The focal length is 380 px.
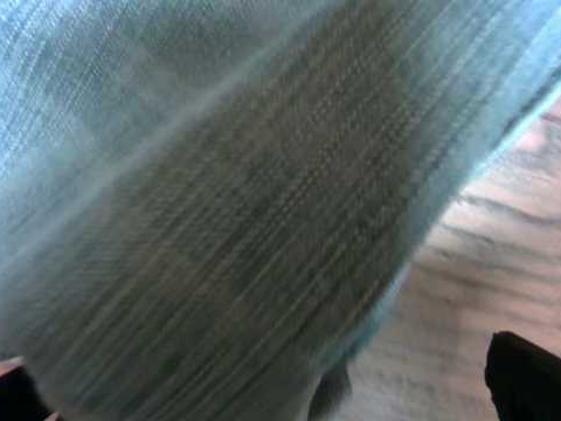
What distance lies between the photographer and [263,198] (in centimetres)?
10.2

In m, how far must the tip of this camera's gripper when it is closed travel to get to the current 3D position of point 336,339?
0.02

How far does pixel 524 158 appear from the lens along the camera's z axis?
0.10 metres

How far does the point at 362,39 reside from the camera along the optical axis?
9.3 centimetres

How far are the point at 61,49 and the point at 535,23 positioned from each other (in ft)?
0.40

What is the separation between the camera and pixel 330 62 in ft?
0.31

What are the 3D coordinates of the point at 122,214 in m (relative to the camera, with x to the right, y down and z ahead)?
(-0.044, 0.001, 0.109)

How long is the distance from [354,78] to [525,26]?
4.3 cm

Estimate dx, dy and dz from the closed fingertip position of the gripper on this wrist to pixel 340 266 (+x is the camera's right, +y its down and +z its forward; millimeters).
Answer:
(10, -19, 8)

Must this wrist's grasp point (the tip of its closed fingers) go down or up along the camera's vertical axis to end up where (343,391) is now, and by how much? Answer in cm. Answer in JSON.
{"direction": "down", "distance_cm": 2.2}

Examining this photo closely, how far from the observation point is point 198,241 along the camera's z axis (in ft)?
0.35

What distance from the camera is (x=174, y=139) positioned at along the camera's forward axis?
0.10 metres

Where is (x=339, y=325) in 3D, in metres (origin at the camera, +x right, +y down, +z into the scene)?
(0.017, 0.033, 0.108)

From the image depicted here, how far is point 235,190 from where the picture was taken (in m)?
0.10

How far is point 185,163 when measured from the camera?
4.10 inches

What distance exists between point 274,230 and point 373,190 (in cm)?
2.9

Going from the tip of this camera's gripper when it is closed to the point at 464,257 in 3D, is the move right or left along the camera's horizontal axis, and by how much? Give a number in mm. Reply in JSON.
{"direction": "right", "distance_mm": 46}

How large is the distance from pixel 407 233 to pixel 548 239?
0.130 ft

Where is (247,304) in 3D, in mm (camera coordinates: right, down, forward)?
(-9, 26, 106)

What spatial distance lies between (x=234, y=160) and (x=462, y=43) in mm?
64

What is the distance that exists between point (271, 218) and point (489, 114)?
6.2 cm

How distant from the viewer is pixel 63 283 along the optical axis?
115 millimetres
